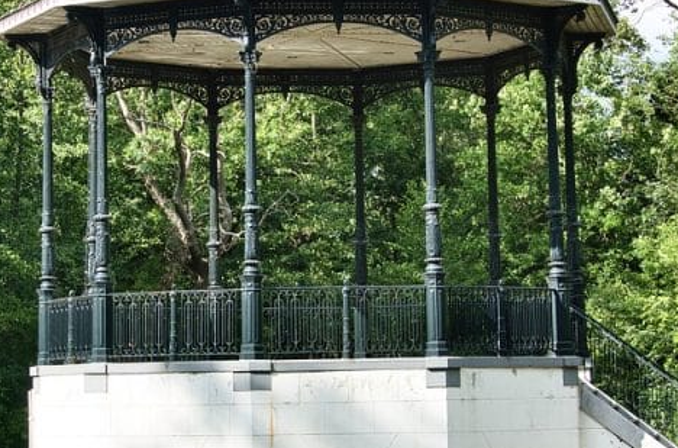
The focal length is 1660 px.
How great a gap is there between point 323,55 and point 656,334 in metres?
15.7

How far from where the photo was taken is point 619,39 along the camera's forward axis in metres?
48.1

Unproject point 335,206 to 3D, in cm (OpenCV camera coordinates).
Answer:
(-9, -43, 4076)

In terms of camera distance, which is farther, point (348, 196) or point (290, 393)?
point (348, 196)

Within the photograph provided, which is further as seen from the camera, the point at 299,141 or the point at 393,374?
the point at 299,141

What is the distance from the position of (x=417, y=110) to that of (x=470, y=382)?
24662mm

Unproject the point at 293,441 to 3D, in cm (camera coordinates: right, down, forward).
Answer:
(-59, 279, 2137)

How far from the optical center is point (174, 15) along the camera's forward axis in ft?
74.3

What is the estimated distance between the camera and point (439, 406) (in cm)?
2147

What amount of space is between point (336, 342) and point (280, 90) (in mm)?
7417

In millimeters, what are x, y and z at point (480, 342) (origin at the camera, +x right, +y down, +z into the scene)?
(1931, 1625, 22794)

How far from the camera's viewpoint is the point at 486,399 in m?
22.0

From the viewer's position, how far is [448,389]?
21.5 metres

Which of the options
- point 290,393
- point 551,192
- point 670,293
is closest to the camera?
point 290,393

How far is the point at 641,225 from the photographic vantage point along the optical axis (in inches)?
1659

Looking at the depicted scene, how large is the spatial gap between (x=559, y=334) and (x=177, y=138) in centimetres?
1884

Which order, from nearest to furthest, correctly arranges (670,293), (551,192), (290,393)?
(290,393)
(551,192)
(670,293)

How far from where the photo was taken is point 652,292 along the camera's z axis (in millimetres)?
40068

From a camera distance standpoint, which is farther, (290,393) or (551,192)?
(551,192)

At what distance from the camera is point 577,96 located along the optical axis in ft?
144

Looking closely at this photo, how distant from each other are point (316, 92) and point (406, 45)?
10.3 feet

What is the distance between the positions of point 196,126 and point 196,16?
19.2m

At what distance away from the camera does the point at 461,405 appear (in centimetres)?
2167
